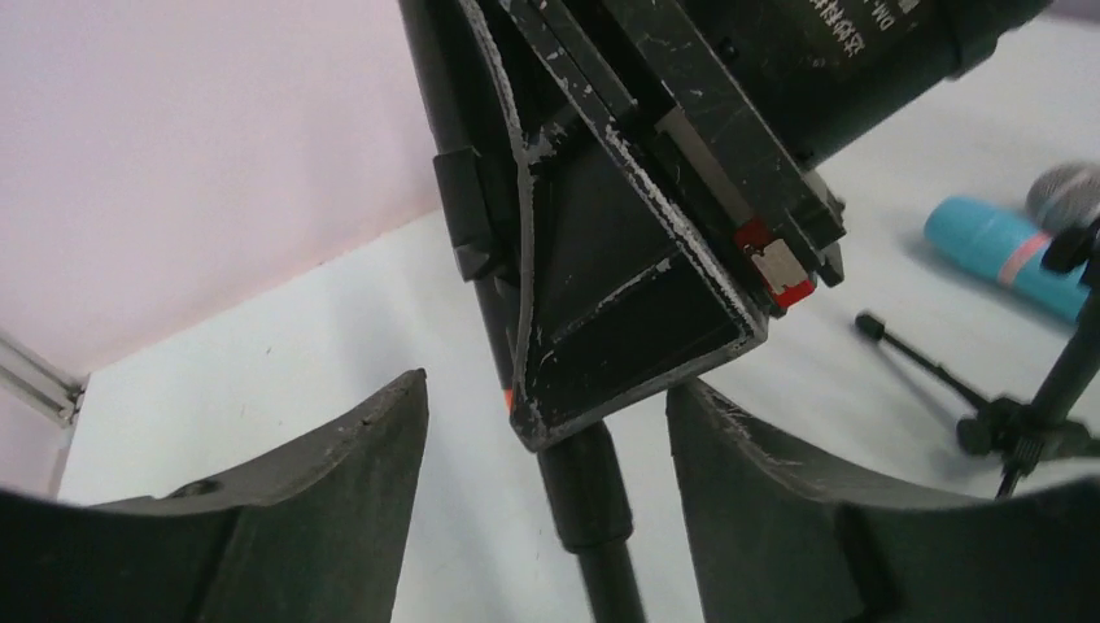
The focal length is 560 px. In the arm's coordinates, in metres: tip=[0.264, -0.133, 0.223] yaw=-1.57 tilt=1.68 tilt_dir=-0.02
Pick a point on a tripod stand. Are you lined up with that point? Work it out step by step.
Tripod stand: pixel (1029, 431)
Spot straight below the gripper: (548, 383)
Offset right in the image ≈ 0.204 m
Offset up in the image ≈ 0.066 m (measured in the arm's xy plane; from this camera angle, the point appears below the landing spot)
Image right, in the arm's axes = (cos(yaw), sin(yaw)) = (cos(-1.57), sin(-1.57)) = (0.001, -1.000)
Image up, in the arm's axes = (-sin(yaw), cos(yaw)) = (1.000, 0.001)
Move = offset right × image right + offset up × image up = 0.204 × (0.001, -1.000) + 0.066 × (1.000, 0.001) = (0.066, -0.204) m
Goal = tip + move = (0.264, -0.133) + (0.066, -0.204) = (0.330, -0.337) m
Distance to move = √(0.066² + (-0.204)²) = 0.214 m
Lined up (within 0.02 m)? 0.214 ≥ 0.02, so no
